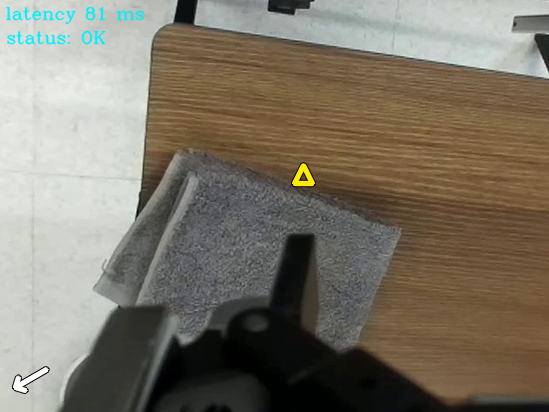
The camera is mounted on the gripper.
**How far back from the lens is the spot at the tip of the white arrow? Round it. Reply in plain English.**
The spot at the tip of the white arrow sits 51 in from the camera.

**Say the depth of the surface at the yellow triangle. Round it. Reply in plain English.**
The distance from the camera to the surface at the yellow triangle is 19 in.

